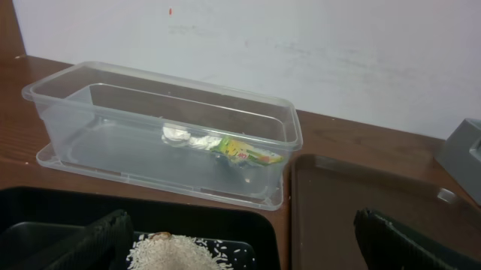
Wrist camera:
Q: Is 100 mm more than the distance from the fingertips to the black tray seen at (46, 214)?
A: no
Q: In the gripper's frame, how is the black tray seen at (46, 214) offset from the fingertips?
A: left 197 mm, then down 106 mm, then forward 112 mm
